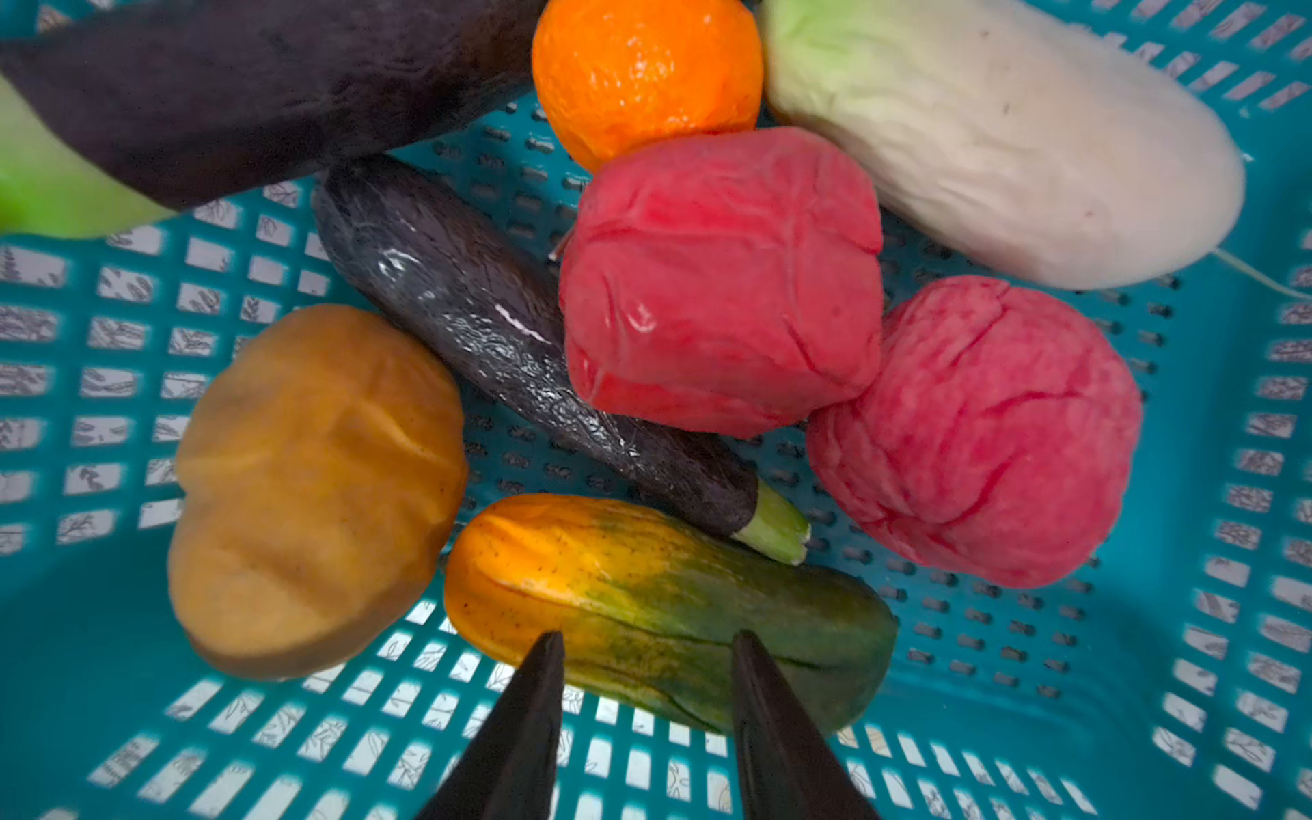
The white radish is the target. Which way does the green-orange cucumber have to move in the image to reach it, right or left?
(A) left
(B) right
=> (B) right
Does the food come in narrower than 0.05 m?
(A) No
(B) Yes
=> (A) No
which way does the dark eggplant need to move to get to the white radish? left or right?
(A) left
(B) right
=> (B) right
